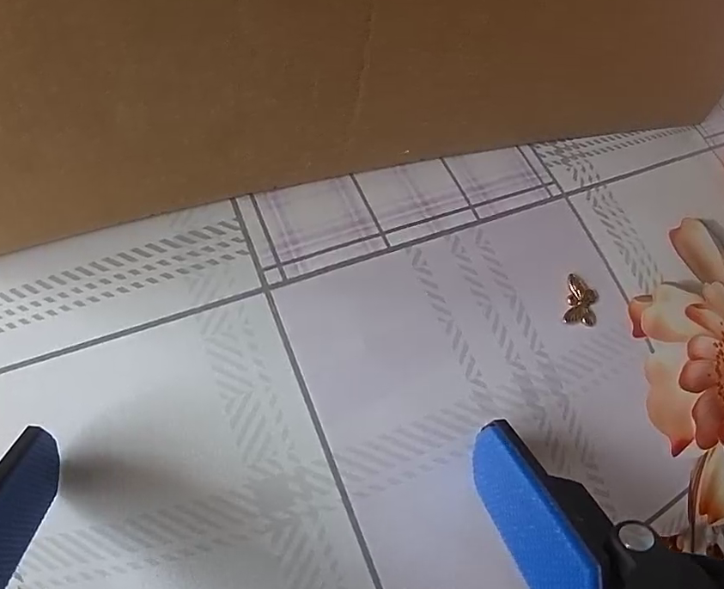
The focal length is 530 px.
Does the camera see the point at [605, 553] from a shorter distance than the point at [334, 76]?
Yes.
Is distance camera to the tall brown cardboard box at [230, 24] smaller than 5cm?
No.
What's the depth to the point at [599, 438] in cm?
12.8
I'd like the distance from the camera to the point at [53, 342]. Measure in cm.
11.6
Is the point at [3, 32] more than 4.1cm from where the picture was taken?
Yes.
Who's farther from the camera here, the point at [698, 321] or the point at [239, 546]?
point at [698, 321]
